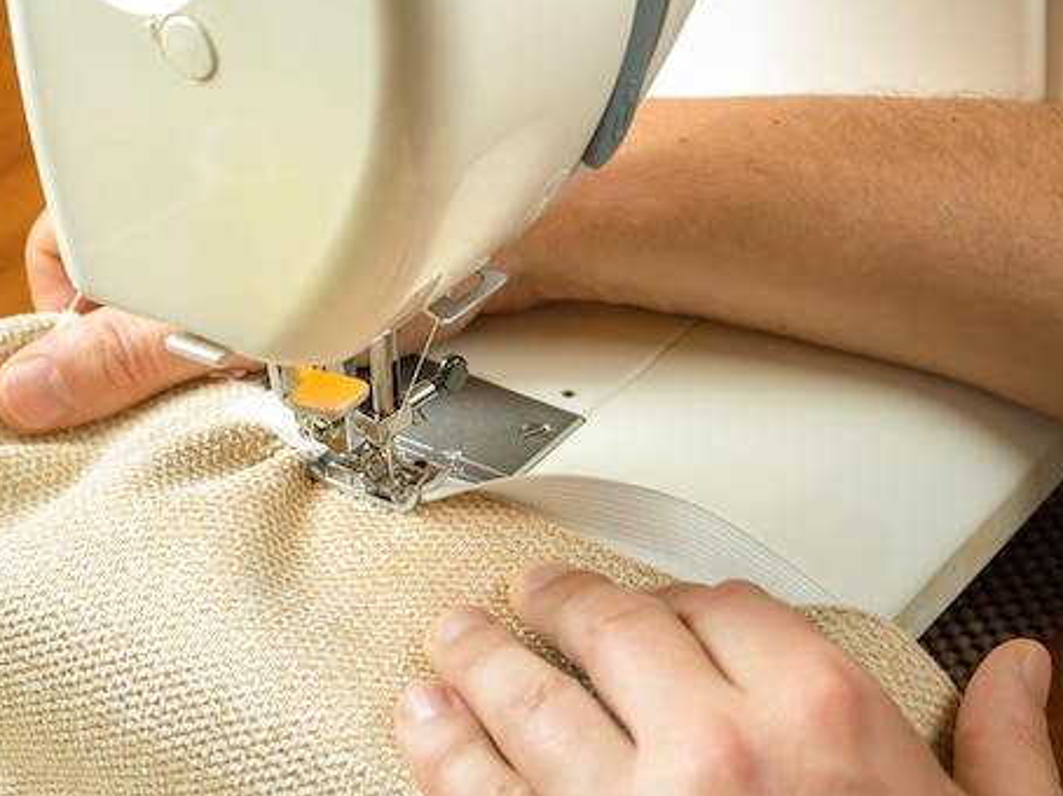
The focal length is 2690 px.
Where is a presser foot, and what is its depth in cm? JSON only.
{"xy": [375, 476], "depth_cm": 52.2}
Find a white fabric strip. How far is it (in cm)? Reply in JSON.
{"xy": [652, 532], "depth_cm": 51.8}
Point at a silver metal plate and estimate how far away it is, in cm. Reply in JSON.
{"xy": [485, 431], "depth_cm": 55.2}
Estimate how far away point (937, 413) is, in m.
0.57
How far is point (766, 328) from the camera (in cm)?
58.4
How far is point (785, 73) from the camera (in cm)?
62.2
